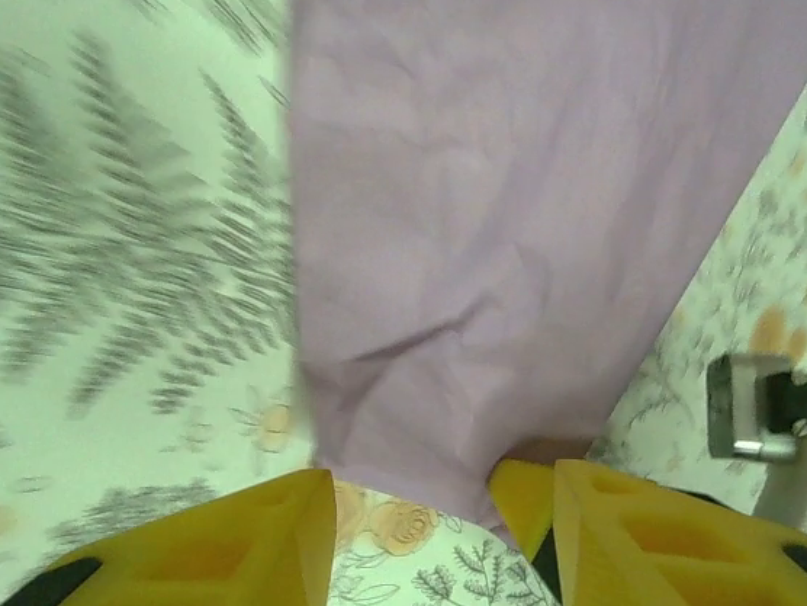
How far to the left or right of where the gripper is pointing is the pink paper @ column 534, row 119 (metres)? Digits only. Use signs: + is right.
+0.039
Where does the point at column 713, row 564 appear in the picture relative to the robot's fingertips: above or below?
below
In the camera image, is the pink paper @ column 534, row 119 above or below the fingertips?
above
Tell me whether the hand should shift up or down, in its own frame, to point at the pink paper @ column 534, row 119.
up
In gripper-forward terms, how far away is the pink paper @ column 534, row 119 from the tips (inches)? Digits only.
6.2
